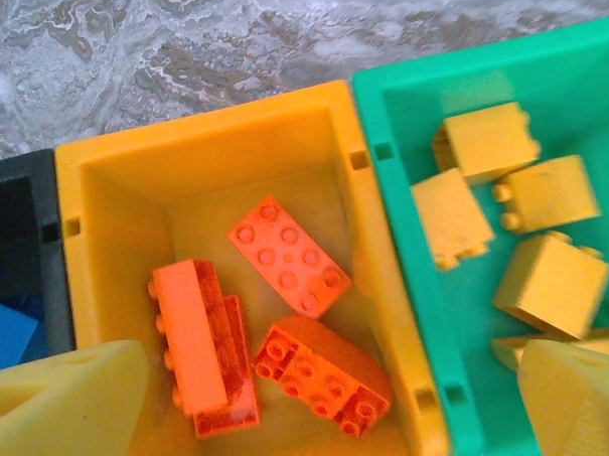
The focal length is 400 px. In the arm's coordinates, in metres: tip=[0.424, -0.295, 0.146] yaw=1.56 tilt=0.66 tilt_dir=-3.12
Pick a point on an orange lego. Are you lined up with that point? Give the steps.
Orange lego: pixel (307, 279)
Spot straight below the gripper: (337, 330)
Gap right in the image ~ -0.014 m
Gap up in the image ~ 0.025 m
Image right, in the arm's axes = (cos(yaw), sin(yaw)) = (cos(1.56), sin(1.56)) = (0.011, 1.000)
Image up, in the arm's axes = (-sin(yaw), cos(yaw)) = (-1.000, 0.011)
Move = gap right * image right + gap up * image up = -0.014 * (0.011, 1.000) + 0.025 * (-1.000, 0.011) = (-0.025, -0.014) m
Goal = tip + move = (0.424, -0.295) + (-0.025, -0.014) = (0.399, -0.309) m
Length of the move = sqrt((-0.025)**2 + (-0.014)**2) = 0.029 m
Lined up (within 0.02 m)? 0.029 >= 0.02, so no
